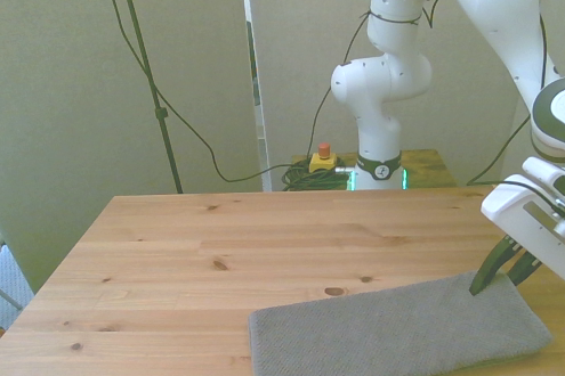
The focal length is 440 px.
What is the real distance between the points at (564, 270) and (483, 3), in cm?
41.2
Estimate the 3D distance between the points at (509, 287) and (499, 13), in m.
0.409
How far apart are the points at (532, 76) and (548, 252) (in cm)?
29.2
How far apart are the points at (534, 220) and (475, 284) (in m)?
0.124
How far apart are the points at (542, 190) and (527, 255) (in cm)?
11.8
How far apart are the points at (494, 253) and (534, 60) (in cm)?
32.6
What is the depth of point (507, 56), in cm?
72.0
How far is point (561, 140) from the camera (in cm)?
59.5
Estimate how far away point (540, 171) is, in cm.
57.4
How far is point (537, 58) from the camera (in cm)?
70.8
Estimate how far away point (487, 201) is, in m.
0.606
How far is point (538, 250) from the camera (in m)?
0.624
